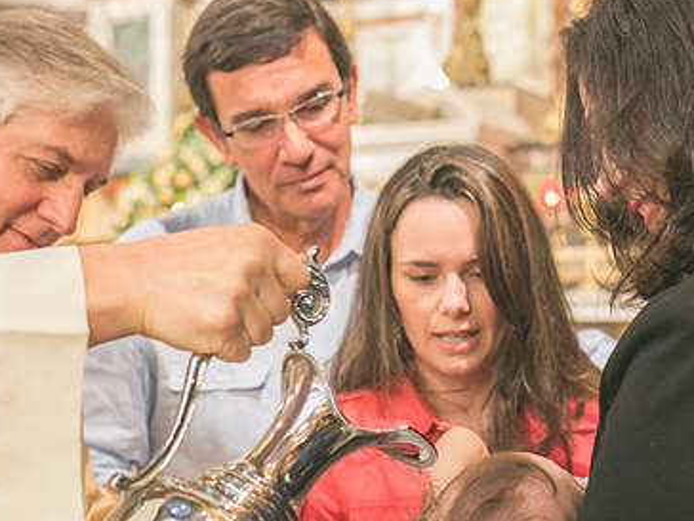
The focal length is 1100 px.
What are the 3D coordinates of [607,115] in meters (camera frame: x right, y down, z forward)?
(0.30, -0.17, 1.26)

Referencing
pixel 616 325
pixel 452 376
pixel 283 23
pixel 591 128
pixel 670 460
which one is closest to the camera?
pixel 670 460

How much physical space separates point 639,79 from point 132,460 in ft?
5.11

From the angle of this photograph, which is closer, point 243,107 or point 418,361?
point 418,361

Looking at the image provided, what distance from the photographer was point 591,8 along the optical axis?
52.7 inches

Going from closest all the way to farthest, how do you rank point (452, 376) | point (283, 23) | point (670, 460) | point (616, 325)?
1. point (670, 460)
2. point (452, 376)
3. point (283, 23)
4. point (616, 325)

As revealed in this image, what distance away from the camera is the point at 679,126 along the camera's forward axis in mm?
1199

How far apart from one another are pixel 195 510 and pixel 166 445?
7 centimetres

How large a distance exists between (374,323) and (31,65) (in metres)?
0.87

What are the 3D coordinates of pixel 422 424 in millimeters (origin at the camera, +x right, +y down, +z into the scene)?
(145, 315, 2106)

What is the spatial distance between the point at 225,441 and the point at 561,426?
0.78 metres

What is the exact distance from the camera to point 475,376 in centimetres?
222

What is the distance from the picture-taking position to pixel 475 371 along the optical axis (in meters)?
2.21

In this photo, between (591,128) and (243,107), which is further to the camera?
(243,107)

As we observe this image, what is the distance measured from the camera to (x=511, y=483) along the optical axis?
1.24 metres

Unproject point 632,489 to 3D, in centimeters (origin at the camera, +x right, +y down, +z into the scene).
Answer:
(28, 22, 106)

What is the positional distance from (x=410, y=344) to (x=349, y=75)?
36.9 inches

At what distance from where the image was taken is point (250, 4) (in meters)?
2.70

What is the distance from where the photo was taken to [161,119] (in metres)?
7.82

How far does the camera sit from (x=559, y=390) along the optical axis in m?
2.12

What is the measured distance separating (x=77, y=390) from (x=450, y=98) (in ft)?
15.1

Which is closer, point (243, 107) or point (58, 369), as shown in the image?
point (58, 369)

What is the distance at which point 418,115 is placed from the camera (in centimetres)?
618
